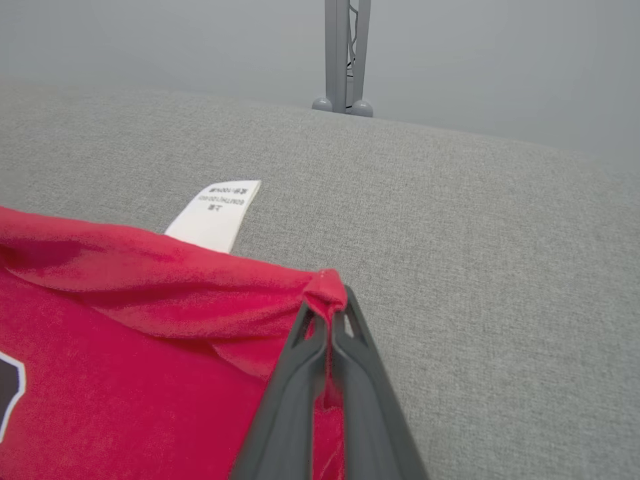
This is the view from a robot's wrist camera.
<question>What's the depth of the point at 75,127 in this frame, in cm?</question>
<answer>Looks like 29.8 centimeters.</answer>
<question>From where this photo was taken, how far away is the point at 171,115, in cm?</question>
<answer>Looks like 31.7 centimeters.</answer>
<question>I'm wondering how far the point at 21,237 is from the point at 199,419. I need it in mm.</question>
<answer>It's about 132 millimeters.</answer>
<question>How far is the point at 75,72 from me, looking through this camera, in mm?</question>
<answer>Maybe 704 millimeters.</answer>
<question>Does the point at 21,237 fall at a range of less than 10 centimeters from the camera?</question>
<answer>no</answer>
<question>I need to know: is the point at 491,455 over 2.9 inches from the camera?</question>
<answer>yes</answer>
